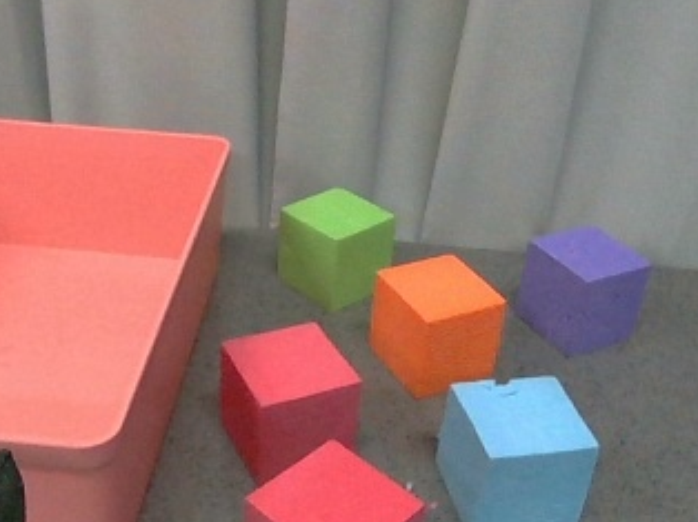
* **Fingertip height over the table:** 27.6 cm
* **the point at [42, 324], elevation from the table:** 0.0 cm
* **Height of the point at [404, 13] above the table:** 18.1 cm
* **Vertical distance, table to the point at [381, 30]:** 17.2 cm
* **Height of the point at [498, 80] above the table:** 14.6 cm
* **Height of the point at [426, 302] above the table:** 6.0 cm
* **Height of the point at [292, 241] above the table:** 3.8 cm
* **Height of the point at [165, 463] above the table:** 0.0 cm
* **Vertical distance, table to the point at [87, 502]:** 6.4 cm
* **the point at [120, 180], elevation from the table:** 6.6 cm
